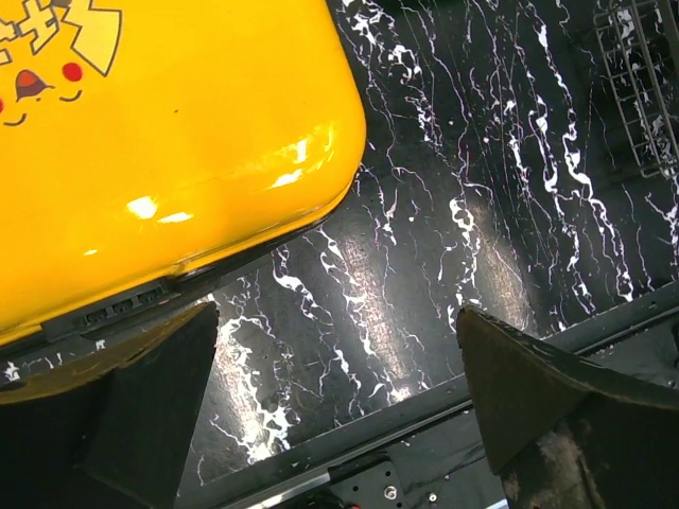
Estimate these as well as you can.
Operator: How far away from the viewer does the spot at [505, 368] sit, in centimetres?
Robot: It's roughly 10.5 cm from the lens.
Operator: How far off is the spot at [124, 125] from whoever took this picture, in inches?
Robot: It's about 8.4 in away.
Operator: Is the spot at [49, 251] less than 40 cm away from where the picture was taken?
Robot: yes
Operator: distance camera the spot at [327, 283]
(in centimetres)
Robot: Roughly 46.6 cm from the viewpoint.
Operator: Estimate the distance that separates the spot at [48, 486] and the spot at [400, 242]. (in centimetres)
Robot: 43.4 cm or so.
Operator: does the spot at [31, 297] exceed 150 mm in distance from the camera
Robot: yes
